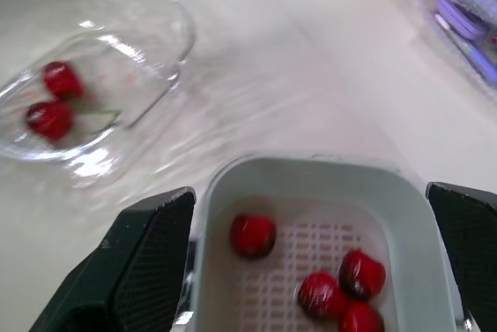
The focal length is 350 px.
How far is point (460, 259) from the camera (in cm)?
8.6
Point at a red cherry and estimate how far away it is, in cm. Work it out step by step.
Pixel: (361, 326)
Edges: (338, 328), (383, 328)
Span in pixels = 383 - 338 = 45 px
Real span ≈ 3.0 cm
Distance from the camera = focal length · real span / span in pixels = 350 · 3.0 / 45 = 23.3 cm
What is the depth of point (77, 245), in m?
0.230
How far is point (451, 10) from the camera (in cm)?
39.5
